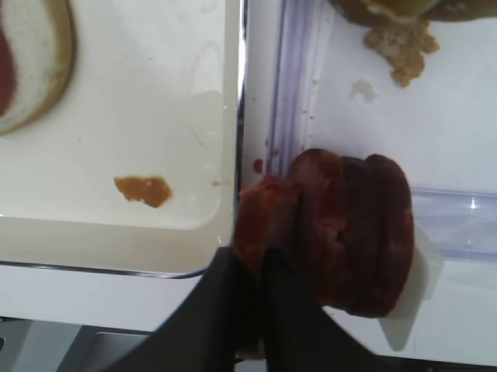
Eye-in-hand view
Query: Can you measure the meat patties at x=353, y=233 to the bun at x=36, y=70, in m? Answer in a sentence.
Result: I'd say 0.132 m.
Query: Can the hand, opened 0.03 m, get around the small orange-brown crumb at x=143, y=191? Reply YES or NO.
Result: YES
Query: In terms of distance to the camera, which is greater: the meat patties at x=353, y=233 or the small orange-brown crumb at x=143, y=191? Answer in a sentence.
Result: The small orange-brown crumb is more distant.
Query: How long is the small orange-brown crumb at x=143, y=191 physically, in m? Tell me briefly.
Result: Around 0.025 m long.
